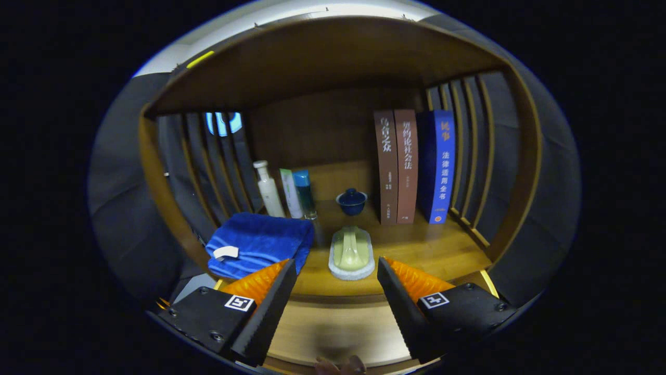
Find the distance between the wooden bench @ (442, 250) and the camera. 25.0 centimeters
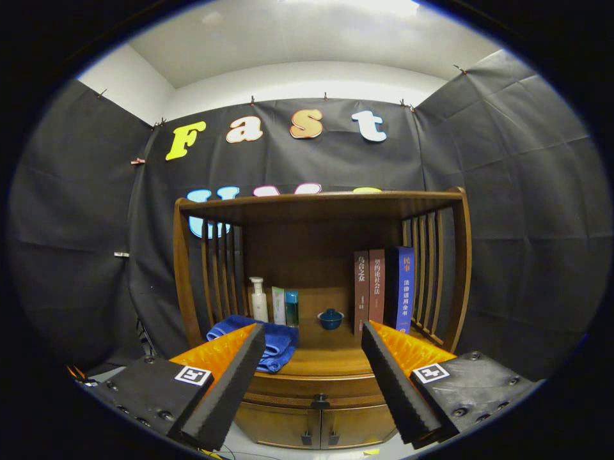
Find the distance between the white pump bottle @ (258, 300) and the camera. 55.3 centimeters
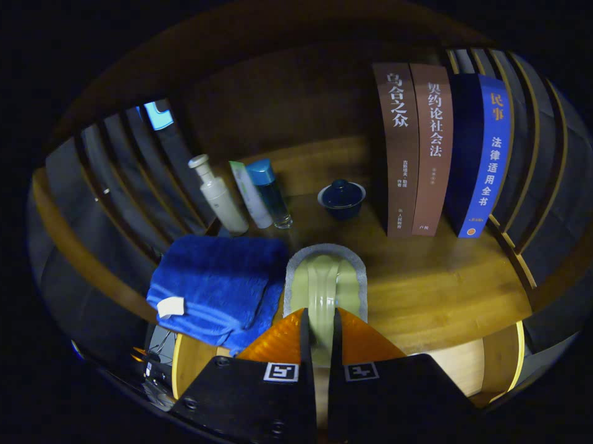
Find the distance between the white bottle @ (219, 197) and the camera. 32.4 centimeters
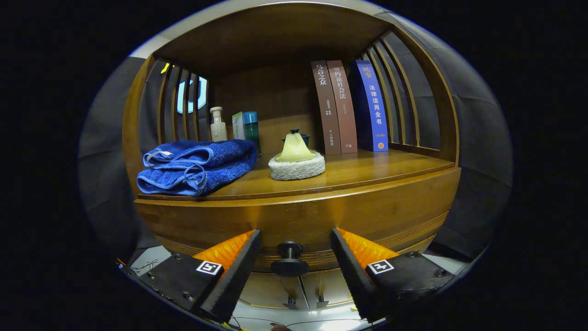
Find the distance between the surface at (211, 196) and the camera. 14.1 centimeters
